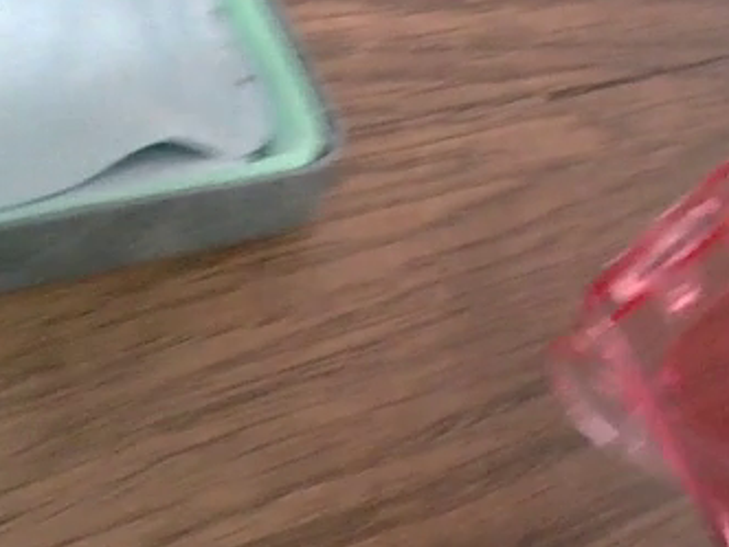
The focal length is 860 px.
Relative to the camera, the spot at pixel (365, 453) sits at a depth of 12.2 cm.
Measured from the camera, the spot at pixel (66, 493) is 10.8 cm away.
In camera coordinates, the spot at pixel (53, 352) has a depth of 11.8 cm.
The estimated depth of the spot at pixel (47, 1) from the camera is 13.9 cm.
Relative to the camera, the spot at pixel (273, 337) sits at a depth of 12.8 cm.
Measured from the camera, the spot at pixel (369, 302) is 13.6 cm away.
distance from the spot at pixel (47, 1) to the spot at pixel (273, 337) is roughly 6.4 cm
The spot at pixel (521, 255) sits 15.0 cm from the camera.
